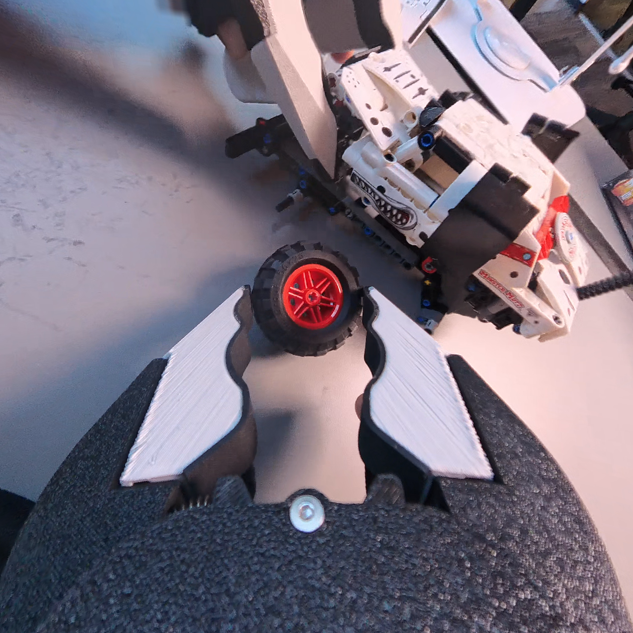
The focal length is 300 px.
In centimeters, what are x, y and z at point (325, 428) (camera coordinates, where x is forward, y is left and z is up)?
(16.3, -0.5, -6.1)

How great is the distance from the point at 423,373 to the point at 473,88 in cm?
36.7

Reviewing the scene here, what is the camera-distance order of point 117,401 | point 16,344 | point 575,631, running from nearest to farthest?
1. point 575,631
2. point 117,401
3. point 16,344

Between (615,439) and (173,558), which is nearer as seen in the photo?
(173,558)

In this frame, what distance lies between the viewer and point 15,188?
147 mm

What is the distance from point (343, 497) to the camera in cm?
15.5

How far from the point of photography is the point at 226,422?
0.07 m

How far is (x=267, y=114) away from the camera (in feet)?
0.70

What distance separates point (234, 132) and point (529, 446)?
0.23 meters

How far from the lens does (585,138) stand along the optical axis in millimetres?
368

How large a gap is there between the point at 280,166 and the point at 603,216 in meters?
0.35

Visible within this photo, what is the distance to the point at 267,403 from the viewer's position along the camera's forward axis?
0.16 m

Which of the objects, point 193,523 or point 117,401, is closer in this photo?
point 193,523

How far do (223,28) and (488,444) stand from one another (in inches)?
7.34

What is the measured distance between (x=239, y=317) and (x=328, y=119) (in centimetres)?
10.4

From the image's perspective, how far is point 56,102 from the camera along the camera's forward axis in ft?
0.55

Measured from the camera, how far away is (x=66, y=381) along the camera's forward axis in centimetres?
13.0

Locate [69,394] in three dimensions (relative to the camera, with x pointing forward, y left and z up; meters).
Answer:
(0.130, 0.109, -0.034)

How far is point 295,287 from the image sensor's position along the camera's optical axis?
0.14 m

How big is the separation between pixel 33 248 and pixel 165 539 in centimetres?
16.1

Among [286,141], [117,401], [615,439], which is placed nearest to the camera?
[117,401]

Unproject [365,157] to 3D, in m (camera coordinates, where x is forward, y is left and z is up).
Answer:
(0.149, -0.024, 0.078)
